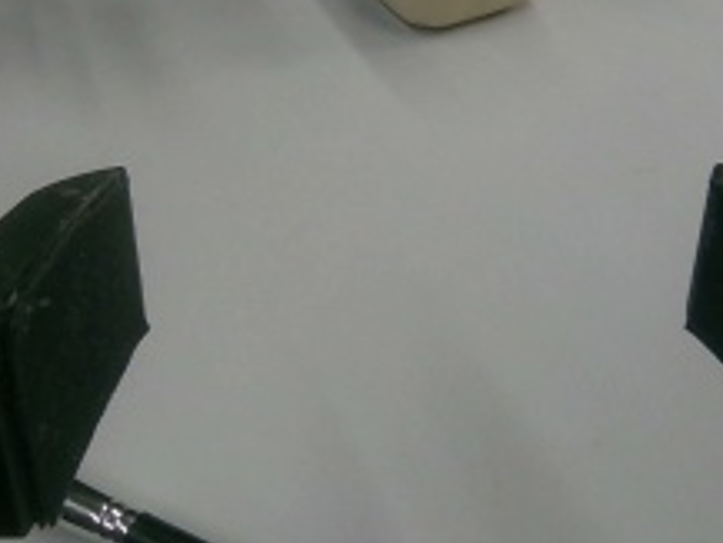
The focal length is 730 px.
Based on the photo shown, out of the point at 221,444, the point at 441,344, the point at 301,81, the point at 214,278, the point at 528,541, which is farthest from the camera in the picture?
the point at 301,81

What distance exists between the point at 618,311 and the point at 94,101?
0.25 m

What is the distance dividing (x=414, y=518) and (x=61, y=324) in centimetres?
14.5

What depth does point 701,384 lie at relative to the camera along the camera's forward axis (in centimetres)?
22.4

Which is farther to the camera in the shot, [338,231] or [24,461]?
[338,231]

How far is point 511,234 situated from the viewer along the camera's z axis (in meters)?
0.27

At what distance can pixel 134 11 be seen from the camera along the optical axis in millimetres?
392

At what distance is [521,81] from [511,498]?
0.669 feet

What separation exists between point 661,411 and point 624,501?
1.28 inches

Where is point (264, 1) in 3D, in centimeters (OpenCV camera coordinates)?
(-5.3, -14.9, 39.2)

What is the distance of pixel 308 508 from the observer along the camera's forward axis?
204 millimetres

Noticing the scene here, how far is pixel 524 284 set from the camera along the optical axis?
25.4cm

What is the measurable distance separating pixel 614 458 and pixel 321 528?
0.280ft

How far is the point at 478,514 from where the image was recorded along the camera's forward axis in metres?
0.20

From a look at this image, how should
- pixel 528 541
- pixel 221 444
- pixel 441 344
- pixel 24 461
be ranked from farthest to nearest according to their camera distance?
pixel 441 344 > pixel 221 444 > pixel 528 541 > pixel 24 461

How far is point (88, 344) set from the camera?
84 millimetres

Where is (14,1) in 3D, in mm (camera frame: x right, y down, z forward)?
(-198, -154, 404)

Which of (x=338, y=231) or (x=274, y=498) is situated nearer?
(x=274, y=498)

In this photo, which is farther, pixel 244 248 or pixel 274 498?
pixel 244 248

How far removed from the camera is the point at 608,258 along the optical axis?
0.854 ft

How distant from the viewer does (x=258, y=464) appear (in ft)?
0.70

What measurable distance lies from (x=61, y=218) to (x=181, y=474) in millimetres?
146

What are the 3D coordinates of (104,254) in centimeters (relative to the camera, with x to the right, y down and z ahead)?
(-3.1, -0.2, 8.8)
